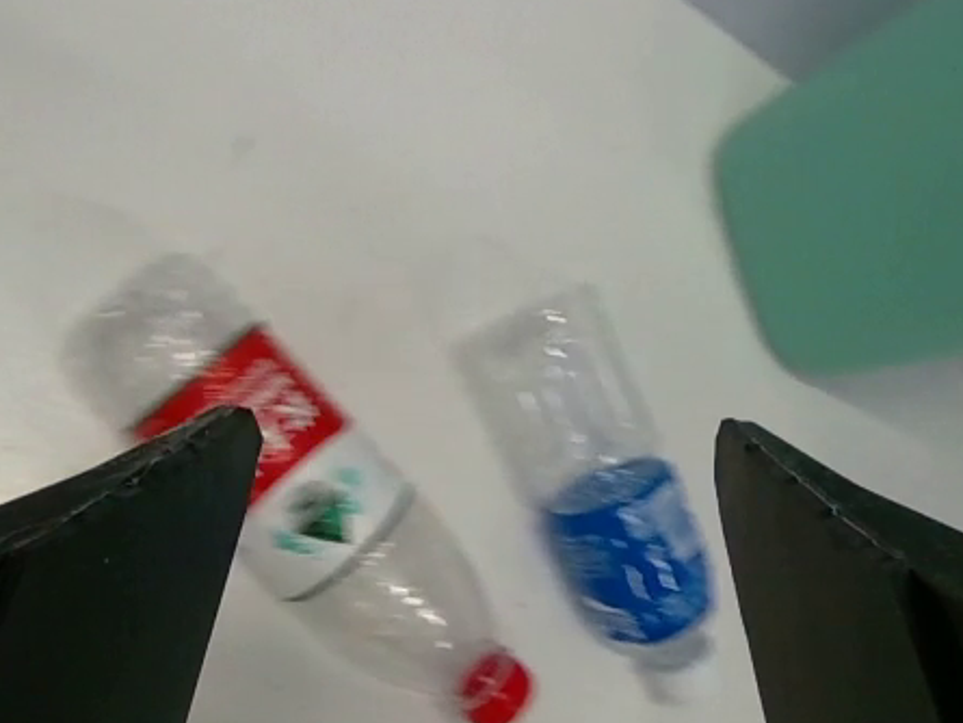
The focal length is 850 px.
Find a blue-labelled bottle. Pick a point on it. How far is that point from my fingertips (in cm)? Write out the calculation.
Where the fingertips would meet: at (480, 434), depth ≈ 14.9 cm
Blue-labelled bottle: at (565, 416), depth ≈ 41.3 cm
Ahead = object depth - fingertip depth = 41.3 - 14.9 = 26.4 cm
Right of the fingertips ≈ 3.1 cm
Down from the fingertips ≈ 2.1 cm
Straight-line distance = √(ahead² + right² + down²) = √(26.4² + 3.1² + 2.1²) = 26.7 cm
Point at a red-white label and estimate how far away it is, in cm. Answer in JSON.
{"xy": [258, 375], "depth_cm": 29.9}
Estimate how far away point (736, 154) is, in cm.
52.8
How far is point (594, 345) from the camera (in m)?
0.390
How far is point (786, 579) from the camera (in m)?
0.111
